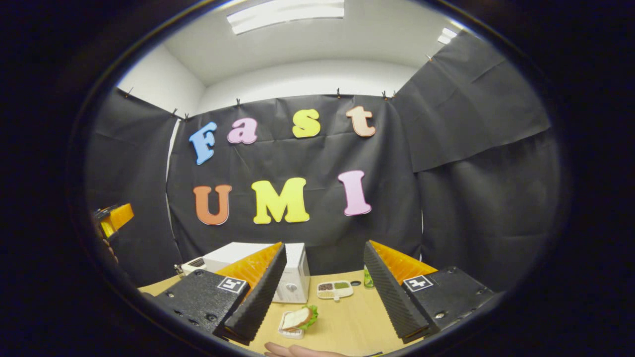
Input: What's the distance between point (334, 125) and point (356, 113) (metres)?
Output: It comes to 0.198 m.
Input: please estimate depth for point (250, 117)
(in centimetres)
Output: It's about 100.2 cm away.
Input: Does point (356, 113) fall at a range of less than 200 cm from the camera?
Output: Yes.
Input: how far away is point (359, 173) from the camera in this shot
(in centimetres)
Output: The depth is 93.1 cm.
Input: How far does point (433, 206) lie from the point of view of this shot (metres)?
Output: It's about 0.712 m away.
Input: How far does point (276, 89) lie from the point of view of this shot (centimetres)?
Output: Close to 139.4 cm.
